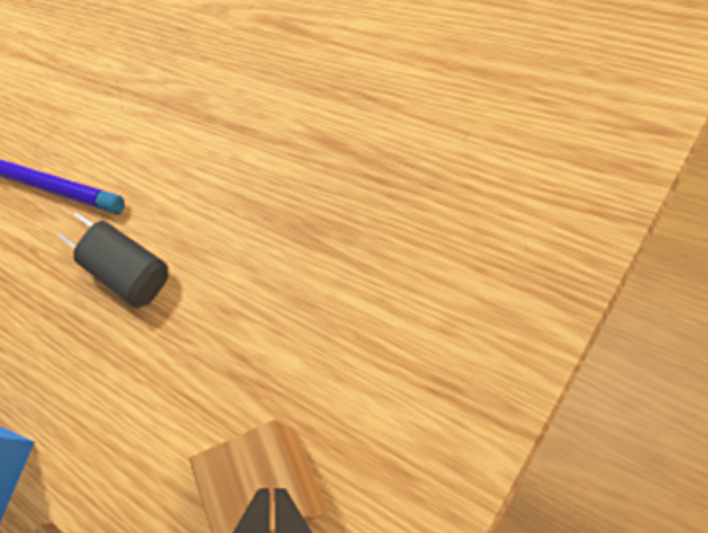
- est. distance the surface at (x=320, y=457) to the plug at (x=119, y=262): 12 cm.
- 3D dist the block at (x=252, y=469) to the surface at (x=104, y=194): 16 cm.
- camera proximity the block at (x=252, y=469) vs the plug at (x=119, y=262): The block.
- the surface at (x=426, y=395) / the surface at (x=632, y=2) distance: 18 cm.
